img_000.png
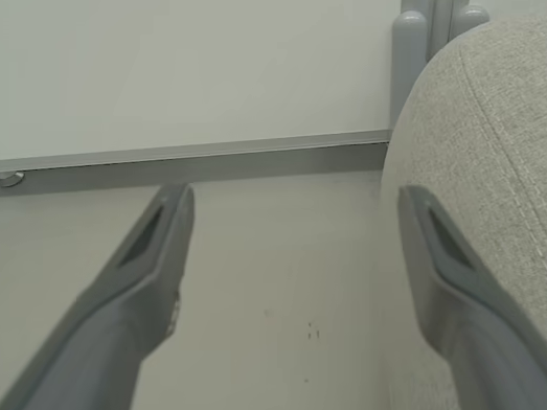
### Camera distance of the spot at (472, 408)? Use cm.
It's 7.4cm away.

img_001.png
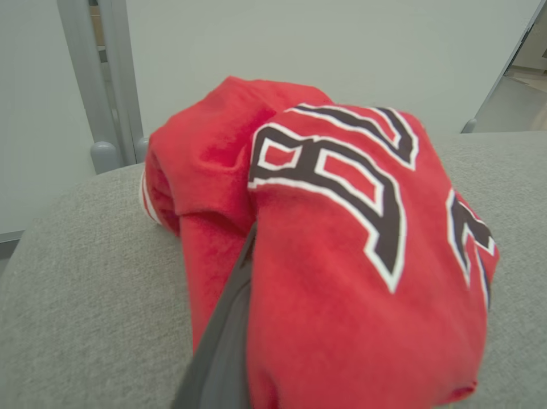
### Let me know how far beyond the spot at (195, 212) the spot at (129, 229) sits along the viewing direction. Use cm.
About 7.2cm further away.

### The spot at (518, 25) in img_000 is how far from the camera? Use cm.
28.3cm from the camera.

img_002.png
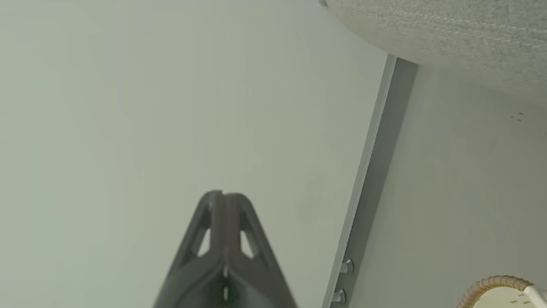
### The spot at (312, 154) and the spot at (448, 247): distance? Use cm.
Around 28.3cm.

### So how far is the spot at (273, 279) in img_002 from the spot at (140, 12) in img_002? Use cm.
Straight line: 67.0cm.

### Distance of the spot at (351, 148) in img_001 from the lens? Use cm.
Somewhere near 8.6cm.

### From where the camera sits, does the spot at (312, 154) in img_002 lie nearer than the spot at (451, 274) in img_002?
No

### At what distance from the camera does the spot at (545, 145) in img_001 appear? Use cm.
Depth: 36.0cm.

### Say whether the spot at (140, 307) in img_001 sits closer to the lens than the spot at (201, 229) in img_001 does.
No

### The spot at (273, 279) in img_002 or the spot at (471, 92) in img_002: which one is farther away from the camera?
The spot at (471, 92) in img_002 is further away.

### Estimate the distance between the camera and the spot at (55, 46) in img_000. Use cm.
The spot at (55, 46) in img_000 sits about 58.7cm away.

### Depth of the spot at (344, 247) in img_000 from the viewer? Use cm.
Estimated at 61.6cm.

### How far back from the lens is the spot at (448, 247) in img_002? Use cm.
71.8cm, roughly.

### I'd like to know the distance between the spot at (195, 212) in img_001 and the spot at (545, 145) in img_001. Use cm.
Best guess: 47.2cm.

